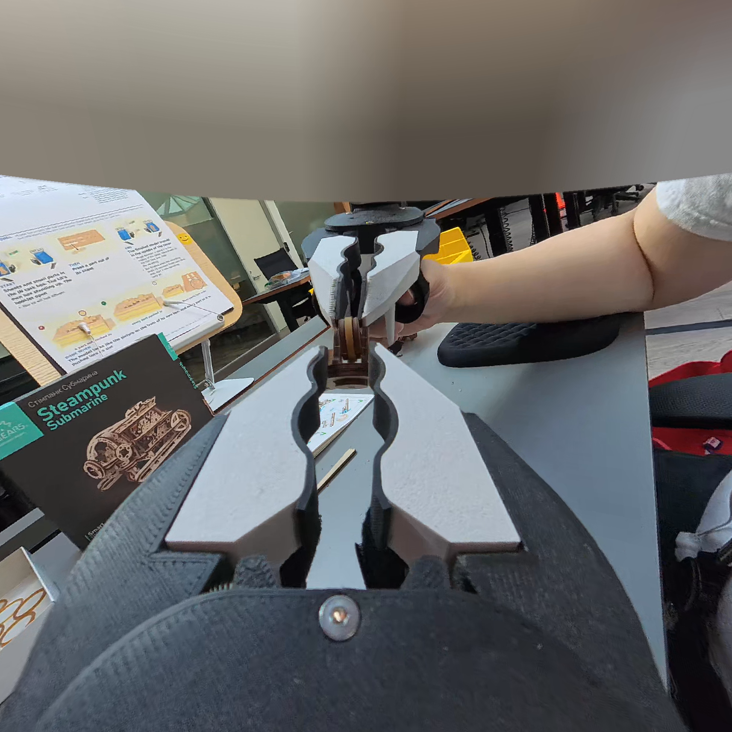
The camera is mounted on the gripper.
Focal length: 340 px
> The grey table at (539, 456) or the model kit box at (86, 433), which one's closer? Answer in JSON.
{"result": "grey table"}
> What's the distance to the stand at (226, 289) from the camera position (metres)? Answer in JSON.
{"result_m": 0.666}
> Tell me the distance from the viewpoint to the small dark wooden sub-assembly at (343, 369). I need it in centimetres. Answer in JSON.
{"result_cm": 14.5}
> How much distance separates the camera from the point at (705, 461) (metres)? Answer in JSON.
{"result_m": 0.357}
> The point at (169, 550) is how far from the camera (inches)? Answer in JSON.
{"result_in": 2.4}
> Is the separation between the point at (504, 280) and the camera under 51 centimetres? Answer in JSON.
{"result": true}
